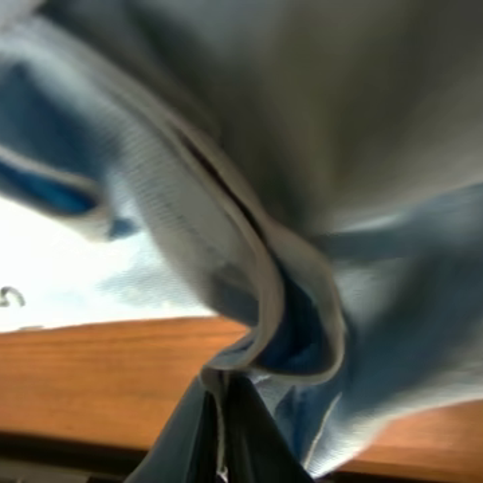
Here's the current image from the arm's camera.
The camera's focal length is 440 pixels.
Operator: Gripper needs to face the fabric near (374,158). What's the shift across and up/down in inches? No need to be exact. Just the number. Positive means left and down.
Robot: (-1, -2)
